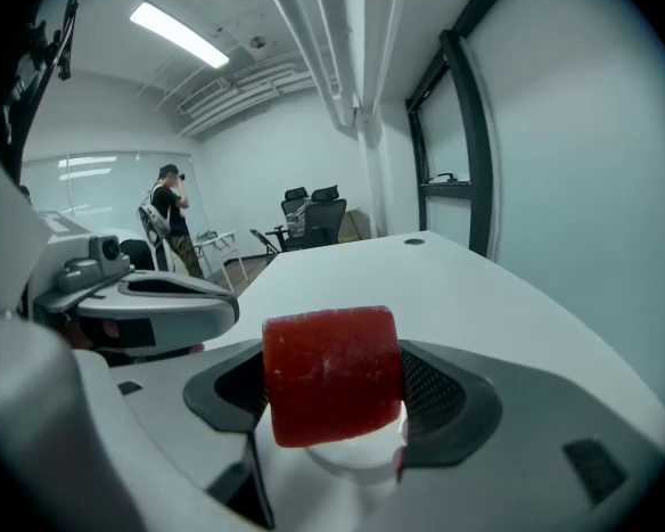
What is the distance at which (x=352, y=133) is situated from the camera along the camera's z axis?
2242 millimetres

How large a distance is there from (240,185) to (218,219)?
36.75 inches

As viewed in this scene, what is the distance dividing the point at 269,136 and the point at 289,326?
3.362 meters

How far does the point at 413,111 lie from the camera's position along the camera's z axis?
1166 mm

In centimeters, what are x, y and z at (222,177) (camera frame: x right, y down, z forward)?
(-212.1, -169.0, 275.8)

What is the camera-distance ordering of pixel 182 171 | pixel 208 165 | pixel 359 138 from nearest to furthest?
pixel 359 138 → pixel 182 171 → pixel 208 165

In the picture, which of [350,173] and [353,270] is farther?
[350,173]

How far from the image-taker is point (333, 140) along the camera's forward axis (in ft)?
7.621

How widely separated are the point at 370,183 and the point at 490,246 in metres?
1.801

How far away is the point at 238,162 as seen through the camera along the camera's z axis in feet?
8.582

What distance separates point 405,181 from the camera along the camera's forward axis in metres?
1.551

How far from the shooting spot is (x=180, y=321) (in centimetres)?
8.6

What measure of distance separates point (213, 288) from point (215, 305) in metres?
0.028

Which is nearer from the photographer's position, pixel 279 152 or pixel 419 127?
pixel 419 127

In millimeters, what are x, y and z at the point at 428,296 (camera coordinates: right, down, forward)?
(167, 55, 277)

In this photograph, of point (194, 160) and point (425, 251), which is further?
point (194, 160)

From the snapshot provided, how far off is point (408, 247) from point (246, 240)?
3.446m

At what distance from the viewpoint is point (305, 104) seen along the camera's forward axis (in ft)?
6.888

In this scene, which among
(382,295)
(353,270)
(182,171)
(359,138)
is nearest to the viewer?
(382,295)

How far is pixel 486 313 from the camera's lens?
7.97 inches

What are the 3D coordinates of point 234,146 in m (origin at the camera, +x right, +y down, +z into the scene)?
(-1.806, -2.161, 2.496)

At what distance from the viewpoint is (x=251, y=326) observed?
0.950ft

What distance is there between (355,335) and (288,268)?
0.472 metres
